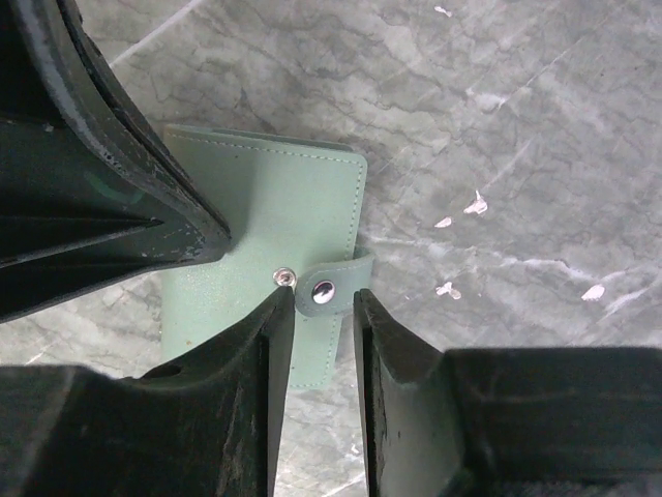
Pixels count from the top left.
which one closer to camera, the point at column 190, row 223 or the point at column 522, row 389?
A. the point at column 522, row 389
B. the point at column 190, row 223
A. the point at column 522, row 389
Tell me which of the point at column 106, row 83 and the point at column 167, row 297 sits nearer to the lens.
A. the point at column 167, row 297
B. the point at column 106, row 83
B. the point at column 106, row 83
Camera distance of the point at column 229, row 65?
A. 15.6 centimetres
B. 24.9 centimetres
A. 15.6 centimetres
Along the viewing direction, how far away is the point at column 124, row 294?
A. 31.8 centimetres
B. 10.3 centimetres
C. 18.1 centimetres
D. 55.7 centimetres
C. 18.1 centimetres
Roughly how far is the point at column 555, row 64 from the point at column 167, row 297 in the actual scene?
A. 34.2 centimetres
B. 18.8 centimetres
B. 18.8 centimetres
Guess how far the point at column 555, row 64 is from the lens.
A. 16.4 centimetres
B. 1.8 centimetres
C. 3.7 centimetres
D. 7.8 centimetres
A. 16.4 centimetres
